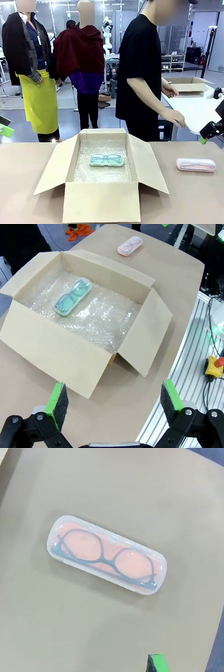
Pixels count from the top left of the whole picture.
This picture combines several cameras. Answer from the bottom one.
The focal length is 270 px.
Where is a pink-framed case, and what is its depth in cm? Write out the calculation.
Position in the image: (107, 564)
Endpoints: (50, 531), (163, 579)
Span in the image = √((163 − 50)² + (579 − 531)²) = 123 px
Real span ≈ 16.7 cm
Distance from the camera = focal length × real span ÷ span in the image = 270 × 16.7 ÷ 123 = 36.7 cm
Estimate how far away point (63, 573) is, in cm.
36.6
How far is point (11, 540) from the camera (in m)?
0.364
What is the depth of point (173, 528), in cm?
37.8
